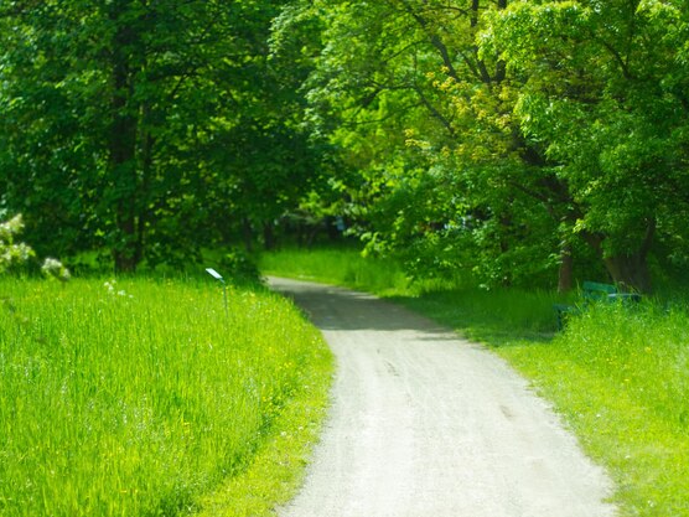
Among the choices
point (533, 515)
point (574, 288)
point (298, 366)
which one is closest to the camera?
point (533, 515)

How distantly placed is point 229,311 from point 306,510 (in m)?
7.52

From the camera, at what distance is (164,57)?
2457 cm

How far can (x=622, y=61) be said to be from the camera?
49.2 feet

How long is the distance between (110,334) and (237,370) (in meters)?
1.86

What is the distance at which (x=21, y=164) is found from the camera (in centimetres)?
2412

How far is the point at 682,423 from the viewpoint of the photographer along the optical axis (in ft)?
32.8

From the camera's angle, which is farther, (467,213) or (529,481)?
(467,213)

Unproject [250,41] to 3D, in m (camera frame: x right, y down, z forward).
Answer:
(-2.21, -5.13, 24.89)

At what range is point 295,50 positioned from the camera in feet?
80.7

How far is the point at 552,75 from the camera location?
1596 centimetres

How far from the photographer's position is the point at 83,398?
949 centimetres

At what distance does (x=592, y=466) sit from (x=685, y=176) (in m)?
7.13

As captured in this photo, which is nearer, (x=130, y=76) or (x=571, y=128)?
(x=571, y=128)

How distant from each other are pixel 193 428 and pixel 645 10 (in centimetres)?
880

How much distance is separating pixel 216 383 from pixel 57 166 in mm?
14666

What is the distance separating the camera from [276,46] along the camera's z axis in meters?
23.4

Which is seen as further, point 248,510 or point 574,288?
point 574,288

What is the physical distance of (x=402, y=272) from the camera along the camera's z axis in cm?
2712

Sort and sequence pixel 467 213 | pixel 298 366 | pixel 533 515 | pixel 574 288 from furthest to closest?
pixel 467 213 → pixel 574 288 → pixel 298 366 → pixel 533 515

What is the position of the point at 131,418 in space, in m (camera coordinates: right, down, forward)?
(-1.81, 1.36, 8.96)

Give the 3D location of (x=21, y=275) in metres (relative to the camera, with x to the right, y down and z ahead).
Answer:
(-5.87, 0.32, 19.15)

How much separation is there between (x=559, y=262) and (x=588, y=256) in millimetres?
732
